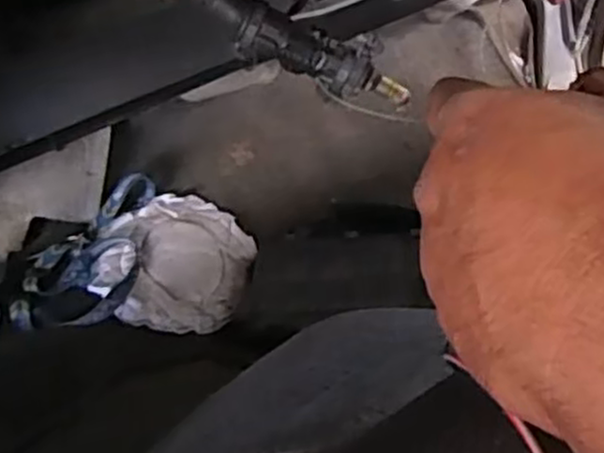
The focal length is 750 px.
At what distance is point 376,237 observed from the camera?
707 mm

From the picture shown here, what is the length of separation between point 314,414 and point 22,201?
44.6cm

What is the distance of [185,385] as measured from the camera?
0.615m

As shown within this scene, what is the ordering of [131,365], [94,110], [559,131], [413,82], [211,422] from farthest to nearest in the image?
[413,82]
[131,365]
[94,110]
[211,422]
[559,131]

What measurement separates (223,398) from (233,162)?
1.336 ft

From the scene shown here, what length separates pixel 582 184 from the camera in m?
0.185

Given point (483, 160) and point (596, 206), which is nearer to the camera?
point (596, 206)

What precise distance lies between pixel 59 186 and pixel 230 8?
1.373 ft

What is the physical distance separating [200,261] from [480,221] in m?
0.555

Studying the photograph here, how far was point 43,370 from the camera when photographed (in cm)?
63.0

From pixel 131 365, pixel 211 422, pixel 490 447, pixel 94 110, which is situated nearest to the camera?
pixel 490 447

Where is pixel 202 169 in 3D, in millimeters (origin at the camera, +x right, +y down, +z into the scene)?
(-107, -62, 808)

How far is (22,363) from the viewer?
0.634 meters

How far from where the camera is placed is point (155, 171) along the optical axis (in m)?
0.795

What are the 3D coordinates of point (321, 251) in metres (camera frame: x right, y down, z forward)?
(0.019, 0.024, 0.714)

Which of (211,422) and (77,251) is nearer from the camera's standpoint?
(211,422)

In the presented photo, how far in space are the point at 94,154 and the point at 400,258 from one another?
31.6cm

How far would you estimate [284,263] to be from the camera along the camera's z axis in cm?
71.7

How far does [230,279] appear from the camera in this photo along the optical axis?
0.733 m

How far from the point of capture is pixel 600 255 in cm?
17.3

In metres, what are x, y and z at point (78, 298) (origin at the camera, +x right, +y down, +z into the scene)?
(-0.202, 0.065, 0.695)

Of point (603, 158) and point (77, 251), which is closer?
point (603, 158)

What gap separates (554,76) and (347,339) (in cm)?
63.0
